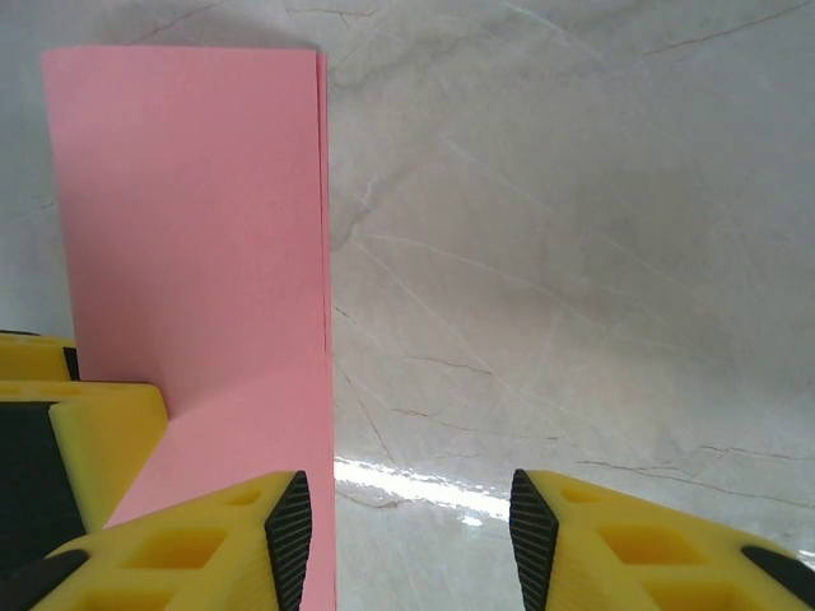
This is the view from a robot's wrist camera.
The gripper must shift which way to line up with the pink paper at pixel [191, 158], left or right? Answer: left
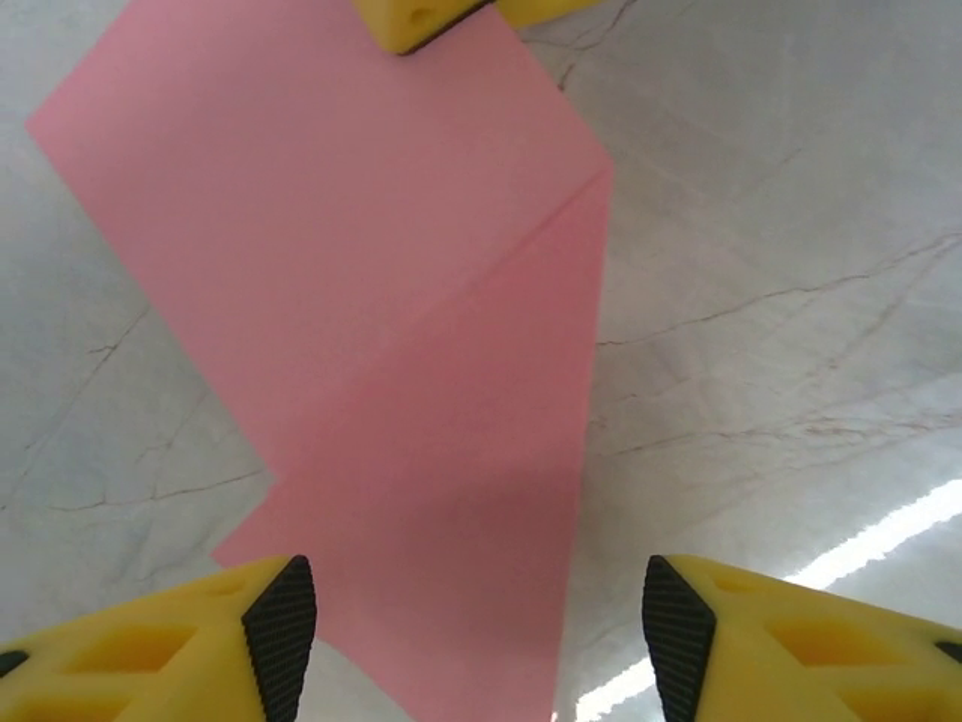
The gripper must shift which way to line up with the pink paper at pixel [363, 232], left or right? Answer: left
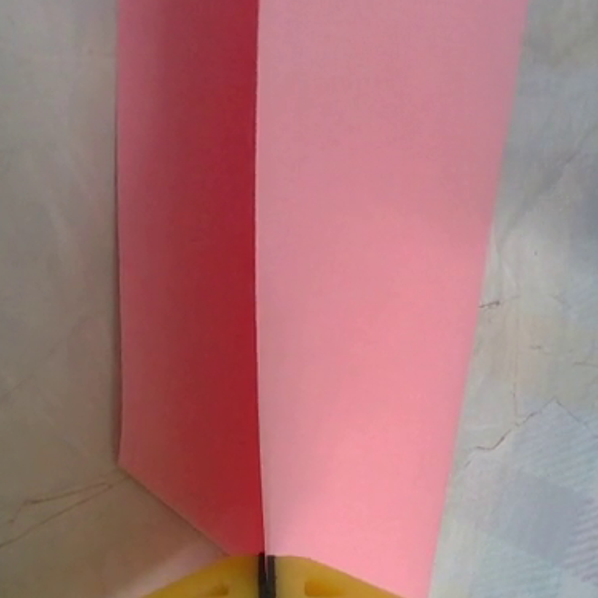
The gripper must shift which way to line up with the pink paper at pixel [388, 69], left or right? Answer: right
